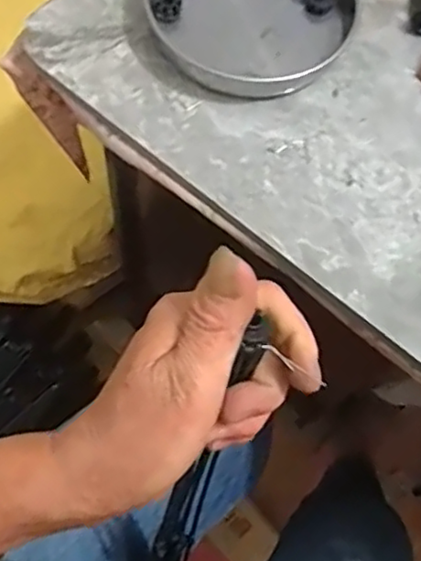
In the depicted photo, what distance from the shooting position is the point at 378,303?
379mm

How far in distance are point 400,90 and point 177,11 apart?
0.161 meters

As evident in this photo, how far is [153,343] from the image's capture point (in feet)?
0.871

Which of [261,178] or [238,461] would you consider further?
[238,461]

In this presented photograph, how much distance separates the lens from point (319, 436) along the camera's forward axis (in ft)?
3.486

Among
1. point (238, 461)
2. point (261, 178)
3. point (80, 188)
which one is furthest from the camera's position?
point (80, 188)

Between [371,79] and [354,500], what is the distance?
1.444ft

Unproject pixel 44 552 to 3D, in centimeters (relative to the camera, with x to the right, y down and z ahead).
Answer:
(-11.7, 19.1, 47.8)

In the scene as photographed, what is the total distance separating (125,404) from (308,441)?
33.37 inches

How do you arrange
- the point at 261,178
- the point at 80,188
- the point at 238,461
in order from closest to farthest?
the point at 261,178, the point at 238,461, the point at 80,188

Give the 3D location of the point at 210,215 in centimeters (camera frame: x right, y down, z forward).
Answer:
(0.0, -4.1, 40.6)

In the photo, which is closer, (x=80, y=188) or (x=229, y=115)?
(x=229, y=115)

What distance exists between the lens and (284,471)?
108.2 cm

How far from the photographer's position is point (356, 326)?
387mm

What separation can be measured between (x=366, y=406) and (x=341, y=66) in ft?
2.442

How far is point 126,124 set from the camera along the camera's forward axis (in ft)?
1.355

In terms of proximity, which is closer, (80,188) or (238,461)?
(238,461)

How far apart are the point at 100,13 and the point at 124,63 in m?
0.047

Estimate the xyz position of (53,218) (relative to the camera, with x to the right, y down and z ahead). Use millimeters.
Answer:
(-211, -86, 879)

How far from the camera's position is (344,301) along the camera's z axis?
38.1cm

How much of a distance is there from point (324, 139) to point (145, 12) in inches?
5.97

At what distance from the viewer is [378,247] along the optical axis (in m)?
0.391

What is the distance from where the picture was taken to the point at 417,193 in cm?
40.7
